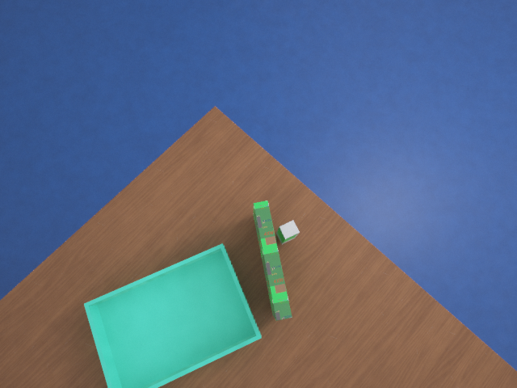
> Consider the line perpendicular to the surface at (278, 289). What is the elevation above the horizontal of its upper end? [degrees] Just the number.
90
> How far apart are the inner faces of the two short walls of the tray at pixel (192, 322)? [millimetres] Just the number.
310
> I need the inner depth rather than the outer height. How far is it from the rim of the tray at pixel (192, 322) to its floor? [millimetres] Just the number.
42
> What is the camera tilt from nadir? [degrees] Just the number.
15
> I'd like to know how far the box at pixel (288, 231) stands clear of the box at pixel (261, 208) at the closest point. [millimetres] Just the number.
15
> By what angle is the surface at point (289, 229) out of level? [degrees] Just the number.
0
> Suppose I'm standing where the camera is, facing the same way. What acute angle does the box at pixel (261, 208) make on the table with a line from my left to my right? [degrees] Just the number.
79
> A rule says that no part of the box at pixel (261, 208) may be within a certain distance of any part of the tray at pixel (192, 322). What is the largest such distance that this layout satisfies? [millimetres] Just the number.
42
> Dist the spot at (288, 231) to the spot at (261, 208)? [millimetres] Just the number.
82
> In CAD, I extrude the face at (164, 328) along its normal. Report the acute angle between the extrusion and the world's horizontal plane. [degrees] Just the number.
90
